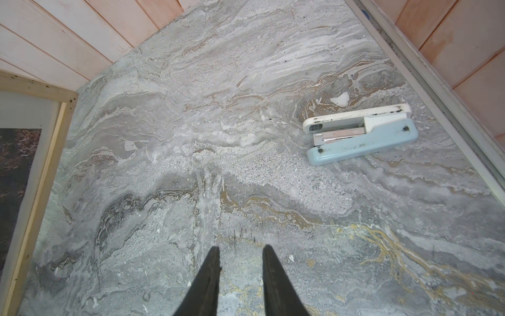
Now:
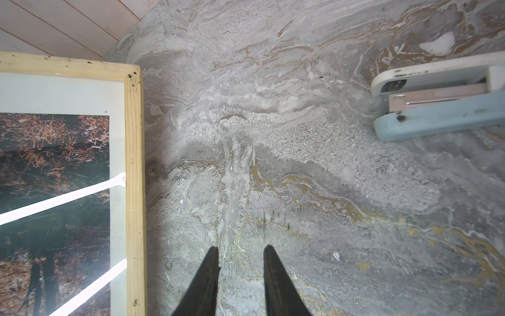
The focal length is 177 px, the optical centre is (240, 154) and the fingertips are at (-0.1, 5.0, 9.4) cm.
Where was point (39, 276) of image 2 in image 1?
out of view
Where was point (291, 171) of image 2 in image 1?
[253, 193]
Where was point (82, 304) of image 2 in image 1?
out of view
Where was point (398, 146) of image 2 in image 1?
[324, 168]
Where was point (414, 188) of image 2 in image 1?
[337, 198]
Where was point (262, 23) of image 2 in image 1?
[224, 76]
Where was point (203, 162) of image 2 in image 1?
[179, 191]
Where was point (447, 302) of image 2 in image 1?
[364, 278]
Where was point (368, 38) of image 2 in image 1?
[299, 93]
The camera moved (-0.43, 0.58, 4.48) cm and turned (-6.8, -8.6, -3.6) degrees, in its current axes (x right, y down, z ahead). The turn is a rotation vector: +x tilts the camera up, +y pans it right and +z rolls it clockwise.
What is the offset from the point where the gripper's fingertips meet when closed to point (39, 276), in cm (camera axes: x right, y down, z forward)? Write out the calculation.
Match in image 1: out of view, so can't triangulate
Depth by eye ~ 19.4 cm
Right of the camera ~ -22.2 cm
Down from the camera ~ 12.6 cm
Offset = (right, down, depth) - fingertips = (-22.2, 12.6, 19.4) - (-0.1, 5.0, 9.4) = (-22.1, 7.6, 10.0) cm
Between the fingers? no
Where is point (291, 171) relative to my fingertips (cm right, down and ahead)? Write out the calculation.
Match in image 1: (253, 193)
Lens distortion: small
Without the rotation = (253, 193) rotated by (6.8, 8.6, 3.6) degrees = (278, 174)
Shift in x = 278 - 291 = -13 px
Pixels from centre = 278 - 240 = 38 px
Depth = (focal length * move right - pixels from centre * move ahead) / shift = (177 * (-0.43) - 38 * 4.48) / (-13) = (-76.11 - 170.24) / (-13) = -246.35 / (-13) = 18.9 cm
Right of the camera = (x - centre x) * depth / focal length = (291 - 240) * 18.9 / 177 = 5.4 cm
Down from the camera = (y - centre y) * depth / focal length = (171 - 154) * 18.9 / 177 = 1.8 cm
Offset = (right, down, depth) - fingertips = (5.4, 1.8, 18.9) - (-0.1, 5.0, 9.4) = (5.5, -3.2, 9.5) cm
Between the fingers? no
